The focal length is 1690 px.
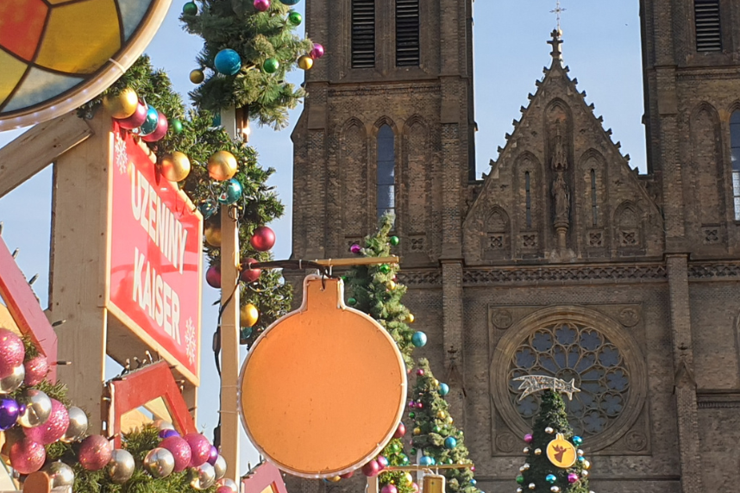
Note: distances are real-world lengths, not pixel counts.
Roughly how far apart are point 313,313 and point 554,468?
3227 centimetres

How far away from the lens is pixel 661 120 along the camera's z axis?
49089 millimetres

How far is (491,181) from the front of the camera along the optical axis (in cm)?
5029

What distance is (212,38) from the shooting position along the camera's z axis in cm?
1218

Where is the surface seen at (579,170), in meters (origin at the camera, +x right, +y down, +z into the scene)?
(6.15, -2.26, 50.21)

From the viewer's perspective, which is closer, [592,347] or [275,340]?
[275,340]

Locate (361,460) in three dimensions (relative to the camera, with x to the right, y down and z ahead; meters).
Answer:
(-0.04, 1.05, 8.44)

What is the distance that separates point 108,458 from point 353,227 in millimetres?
40225

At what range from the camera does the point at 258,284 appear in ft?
46.9

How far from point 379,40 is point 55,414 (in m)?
43.4

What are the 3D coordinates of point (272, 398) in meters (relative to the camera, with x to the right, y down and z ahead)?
(-0.50, 0.78, 8.74)

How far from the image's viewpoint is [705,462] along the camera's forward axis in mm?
46944

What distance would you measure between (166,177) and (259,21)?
2.24 metres

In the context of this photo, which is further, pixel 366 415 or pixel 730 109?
pixel 730 109

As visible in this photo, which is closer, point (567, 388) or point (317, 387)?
point (317, 387)

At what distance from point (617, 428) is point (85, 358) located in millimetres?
40236

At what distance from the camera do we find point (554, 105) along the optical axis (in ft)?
168

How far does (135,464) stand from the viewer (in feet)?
29.9

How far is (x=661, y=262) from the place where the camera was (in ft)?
160

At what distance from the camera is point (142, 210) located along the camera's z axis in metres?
9.67

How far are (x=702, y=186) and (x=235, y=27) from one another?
3835 cm
